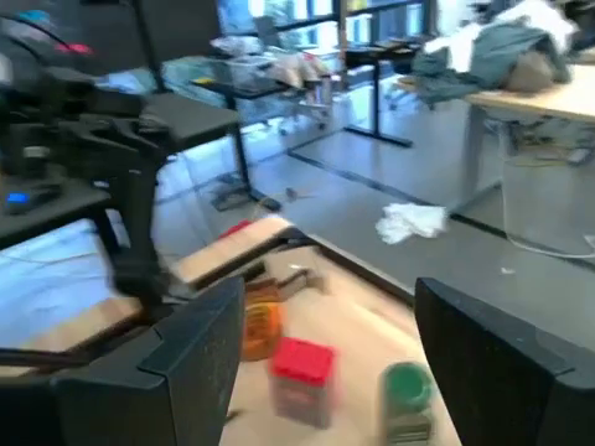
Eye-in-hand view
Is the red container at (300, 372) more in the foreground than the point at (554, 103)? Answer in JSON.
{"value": true}
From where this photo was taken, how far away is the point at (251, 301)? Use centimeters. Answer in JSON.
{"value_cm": 47.4}
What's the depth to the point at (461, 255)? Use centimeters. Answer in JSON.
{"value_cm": 213.2}
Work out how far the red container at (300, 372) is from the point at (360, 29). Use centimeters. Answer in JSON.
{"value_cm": 460.0}
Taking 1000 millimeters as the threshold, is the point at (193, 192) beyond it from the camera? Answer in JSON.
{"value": true}
